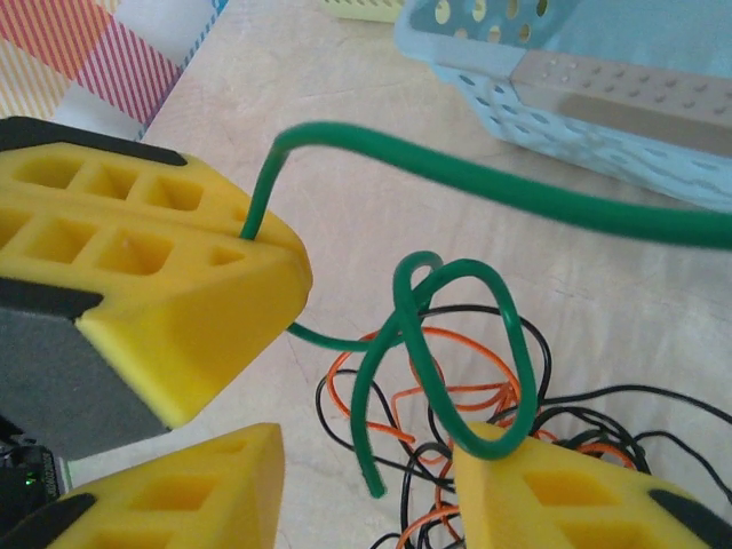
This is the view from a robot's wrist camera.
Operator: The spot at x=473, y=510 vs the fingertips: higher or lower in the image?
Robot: lower
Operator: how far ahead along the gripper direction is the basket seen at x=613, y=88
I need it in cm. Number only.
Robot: 5.6
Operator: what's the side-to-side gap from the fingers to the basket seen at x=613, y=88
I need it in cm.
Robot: 6.3 right
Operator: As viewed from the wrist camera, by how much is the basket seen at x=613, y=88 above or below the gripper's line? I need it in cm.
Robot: 6.5 up
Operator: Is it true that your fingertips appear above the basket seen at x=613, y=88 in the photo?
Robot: no
